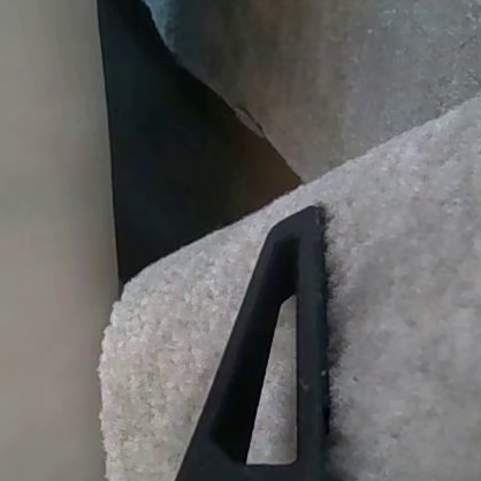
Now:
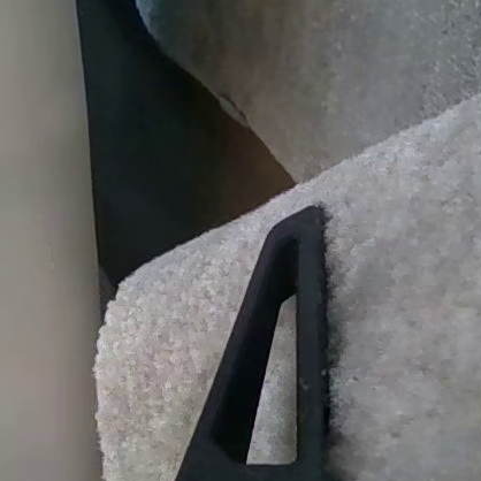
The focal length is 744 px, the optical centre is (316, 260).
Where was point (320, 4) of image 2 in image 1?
[336, 17]
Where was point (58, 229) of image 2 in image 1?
[79, 243]
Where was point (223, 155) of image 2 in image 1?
[239, 165]
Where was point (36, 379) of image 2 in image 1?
[57, 390]
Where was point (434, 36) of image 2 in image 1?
[451, 50]
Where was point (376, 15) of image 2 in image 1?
[393, 29]
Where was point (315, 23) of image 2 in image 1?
[332, 36]
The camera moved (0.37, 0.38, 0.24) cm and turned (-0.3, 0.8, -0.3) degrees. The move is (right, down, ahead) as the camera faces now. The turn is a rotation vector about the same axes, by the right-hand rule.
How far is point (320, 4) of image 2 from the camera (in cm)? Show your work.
Same point in image 1: (336, 17)
Lens distortion: small
Without the rotation = (336, 17) rotated by (0.3, -0.8, 0.3) degrees = (327, 13)
Shift in y = 13 − 4 = 9 px, too small to triangulate
Depth ≈ 34.4 cm
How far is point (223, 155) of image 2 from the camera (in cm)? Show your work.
Same point in image 1: (239, 165)
Lens distortion: small
Without the rotation = (239, 165) rotated by (0.3, -0.8, 0.3) degrees = (229, 160)
Shift in x = 229 − 223 = 6 px, too small to triangulate
Depth ≈ 50.3 cm
